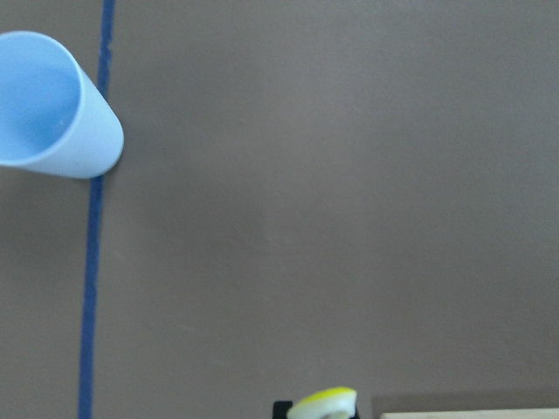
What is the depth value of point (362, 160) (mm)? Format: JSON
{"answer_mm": 303}
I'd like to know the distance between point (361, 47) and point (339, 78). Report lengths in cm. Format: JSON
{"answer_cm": 3.1}
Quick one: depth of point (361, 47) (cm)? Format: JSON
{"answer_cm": 31.5}
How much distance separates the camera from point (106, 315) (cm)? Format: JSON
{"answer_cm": 28.9}
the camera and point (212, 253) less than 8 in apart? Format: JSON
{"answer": false}
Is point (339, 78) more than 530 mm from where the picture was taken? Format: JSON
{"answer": false}
